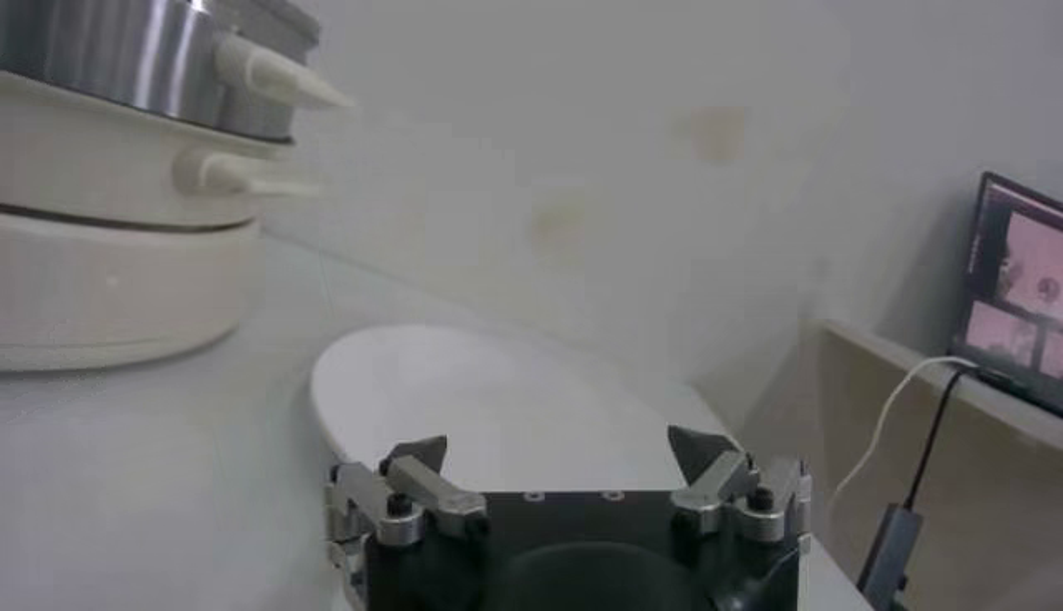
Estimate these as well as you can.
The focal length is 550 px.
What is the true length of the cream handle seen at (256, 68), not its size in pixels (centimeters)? 7.2
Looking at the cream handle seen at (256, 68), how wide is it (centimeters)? 2.3
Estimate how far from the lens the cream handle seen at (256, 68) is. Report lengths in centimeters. 28.1
